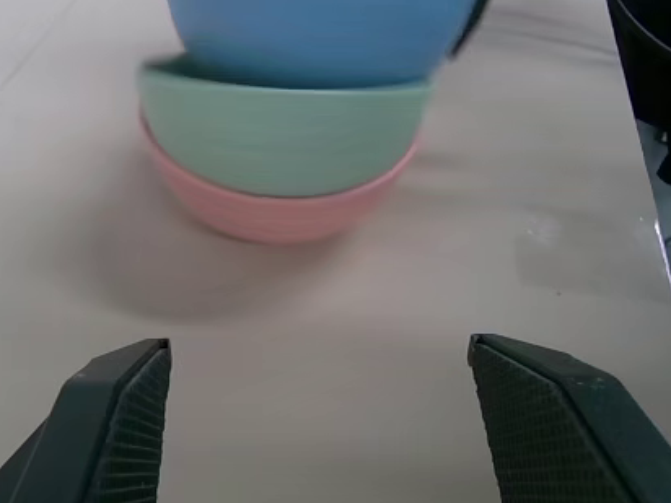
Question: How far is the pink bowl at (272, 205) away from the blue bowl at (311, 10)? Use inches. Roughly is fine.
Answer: approximately 3 in

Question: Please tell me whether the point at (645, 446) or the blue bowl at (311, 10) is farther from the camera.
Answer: the blue bowl at (311, 10)

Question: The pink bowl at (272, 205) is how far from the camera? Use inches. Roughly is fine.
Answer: approximately 10 in

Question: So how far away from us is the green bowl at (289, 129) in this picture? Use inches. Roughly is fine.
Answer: approximately 10 in

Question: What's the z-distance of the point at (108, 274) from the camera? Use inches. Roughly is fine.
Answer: approximately 11 in

